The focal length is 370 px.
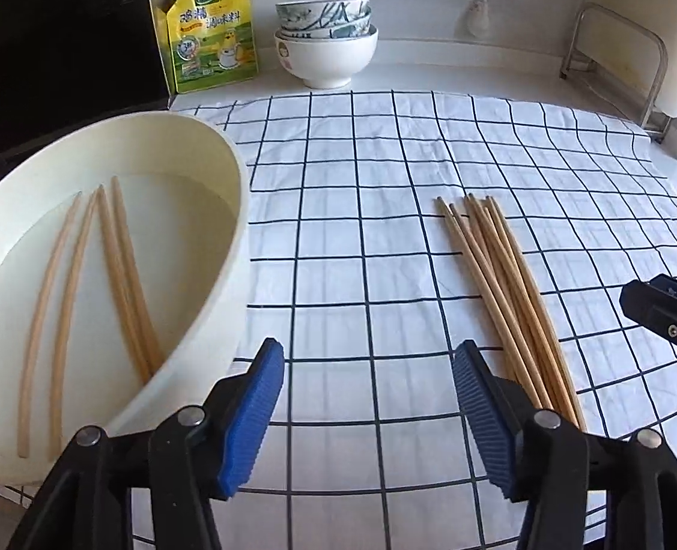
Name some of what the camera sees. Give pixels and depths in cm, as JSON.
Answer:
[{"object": "yellow seasoning pouch", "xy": [211, 28], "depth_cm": 41.4}, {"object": "wide cream round basin", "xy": [202, 319], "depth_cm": 13.6}]

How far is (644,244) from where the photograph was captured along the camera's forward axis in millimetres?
258

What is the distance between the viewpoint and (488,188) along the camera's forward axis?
30.4 cm

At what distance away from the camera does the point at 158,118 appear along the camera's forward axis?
249 mm

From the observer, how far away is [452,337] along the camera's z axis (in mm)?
215

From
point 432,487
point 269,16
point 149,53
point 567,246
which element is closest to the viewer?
point 432,487

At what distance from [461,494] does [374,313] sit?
0.400ft

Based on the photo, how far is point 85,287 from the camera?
0.215 meters

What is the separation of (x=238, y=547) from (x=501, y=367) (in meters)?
0.179

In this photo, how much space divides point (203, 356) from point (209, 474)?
86mm

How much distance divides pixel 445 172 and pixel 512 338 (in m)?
0.176

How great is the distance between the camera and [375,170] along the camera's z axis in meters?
0.320

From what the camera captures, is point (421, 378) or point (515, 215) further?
point (515, 215)

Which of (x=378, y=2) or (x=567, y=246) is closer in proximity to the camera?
(x=567, y=246)

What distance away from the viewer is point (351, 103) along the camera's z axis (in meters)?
0.379

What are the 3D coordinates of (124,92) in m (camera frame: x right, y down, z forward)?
(-0.313, -0.251, 0.412)

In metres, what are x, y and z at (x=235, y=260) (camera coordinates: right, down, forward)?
(-0.045, -0.006, 0.154)

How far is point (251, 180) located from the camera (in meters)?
0.316
